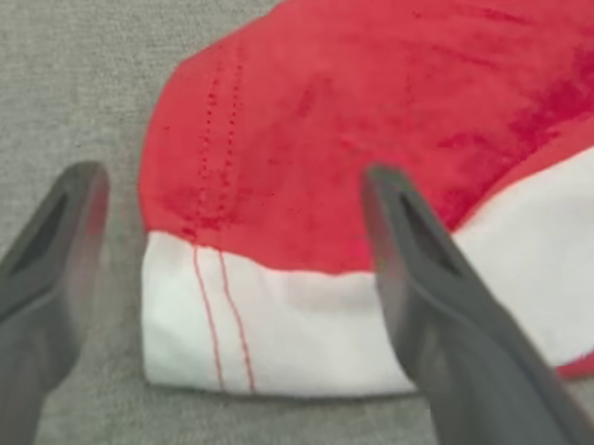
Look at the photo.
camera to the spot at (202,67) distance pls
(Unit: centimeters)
Approximately 15.0 cm.
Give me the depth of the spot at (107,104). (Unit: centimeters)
Looks like 16.0 cm.
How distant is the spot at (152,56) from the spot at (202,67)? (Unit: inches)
Just about 1.2 in.
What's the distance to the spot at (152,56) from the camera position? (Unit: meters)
It's 0.174 m away.
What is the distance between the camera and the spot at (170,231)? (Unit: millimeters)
Roughly 127 mm from the viewpoint.
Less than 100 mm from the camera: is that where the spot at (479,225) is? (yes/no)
no
